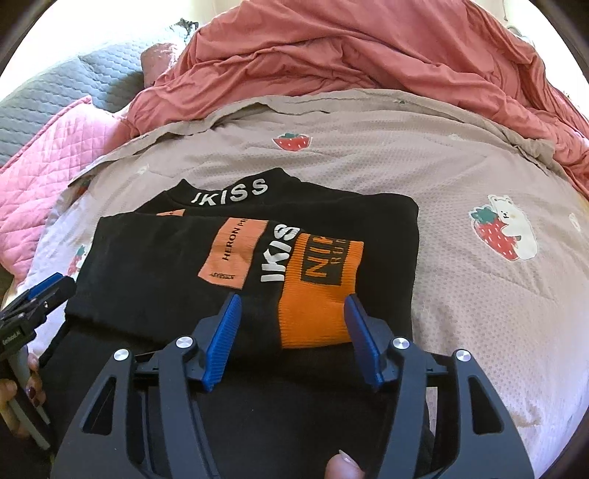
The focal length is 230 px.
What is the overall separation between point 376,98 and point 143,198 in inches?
17.36

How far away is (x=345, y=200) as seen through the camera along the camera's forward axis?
19.6 centimetres

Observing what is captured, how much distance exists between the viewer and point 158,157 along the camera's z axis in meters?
0.383

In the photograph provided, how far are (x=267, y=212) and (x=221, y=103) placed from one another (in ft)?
1.205

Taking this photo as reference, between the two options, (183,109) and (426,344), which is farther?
(183,109)

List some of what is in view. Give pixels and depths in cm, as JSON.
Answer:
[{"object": "orange label", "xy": [232, 254], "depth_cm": 18.0}]

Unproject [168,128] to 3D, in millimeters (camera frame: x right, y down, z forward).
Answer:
(-283, -259, 408)

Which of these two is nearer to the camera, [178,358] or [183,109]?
[178,358]

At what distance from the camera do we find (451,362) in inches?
2.37

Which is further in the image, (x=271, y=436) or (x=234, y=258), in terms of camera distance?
(x=234, y=258)

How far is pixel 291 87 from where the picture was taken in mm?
419

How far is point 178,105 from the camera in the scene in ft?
1.344

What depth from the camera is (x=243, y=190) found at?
0.236 metres

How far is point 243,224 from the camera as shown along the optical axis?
198 mm

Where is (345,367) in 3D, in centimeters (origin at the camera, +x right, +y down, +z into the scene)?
(3.1, 7.4, 11.6)

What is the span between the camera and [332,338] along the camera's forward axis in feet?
0.417

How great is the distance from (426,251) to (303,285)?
0.111 m

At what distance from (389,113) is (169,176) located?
1.257 ft
